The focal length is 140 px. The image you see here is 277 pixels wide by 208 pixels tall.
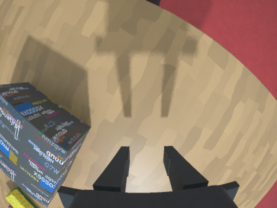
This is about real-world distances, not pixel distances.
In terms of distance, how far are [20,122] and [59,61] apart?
0.079 metres

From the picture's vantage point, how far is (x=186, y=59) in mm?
135

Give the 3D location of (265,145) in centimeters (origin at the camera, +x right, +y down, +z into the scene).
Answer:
(20.2, 6.6, 15.4)

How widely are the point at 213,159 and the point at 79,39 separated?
21.4 centimetres

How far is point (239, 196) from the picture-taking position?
173mm

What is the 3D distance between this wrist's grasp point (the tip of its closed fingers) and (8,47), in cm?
22.9

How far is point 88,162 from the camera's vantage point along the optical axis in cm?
15.7

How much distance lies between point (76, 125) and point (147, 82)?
0.273ft

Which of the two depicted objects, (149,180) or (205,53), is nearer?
(205,53)

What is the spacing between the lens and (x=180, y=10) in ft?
2.389

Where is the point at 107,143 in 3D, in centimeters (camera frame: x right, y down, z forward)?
(-3.5, 4.4, 15.2)

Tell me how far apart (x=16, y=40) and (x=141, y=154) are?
22.3cm

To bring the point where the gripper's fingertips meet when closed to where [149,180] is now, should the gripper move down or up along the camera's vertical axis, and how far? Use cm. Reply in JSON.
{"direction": "down", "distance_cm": 5.1}

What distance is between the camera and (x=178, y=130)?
0.149m

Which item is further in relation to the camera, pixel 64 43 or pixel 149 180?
pixel 149 180

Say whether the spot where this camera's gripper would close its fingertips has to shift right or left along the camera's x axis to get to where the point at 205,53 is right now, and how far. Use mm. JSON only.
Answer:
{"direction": "right", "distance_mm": 64}

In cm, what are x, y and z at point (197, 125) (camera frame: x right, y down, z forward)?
(6.6, 2.4, 14.8)

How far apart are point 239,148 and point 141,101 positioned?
149mm

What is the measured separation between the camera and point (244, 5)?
2.277ft

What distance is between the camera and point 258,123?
14.8 centimetres

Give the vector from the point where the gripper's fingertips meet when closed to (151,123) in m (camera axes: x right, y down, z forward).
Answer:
(0.006, -0.024, 0.027)

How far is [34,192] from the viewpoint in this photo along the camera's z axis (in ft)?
0.336

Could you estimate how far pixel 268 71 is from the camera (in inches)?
30.78

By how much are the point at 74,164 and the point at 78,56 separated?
0.429ft
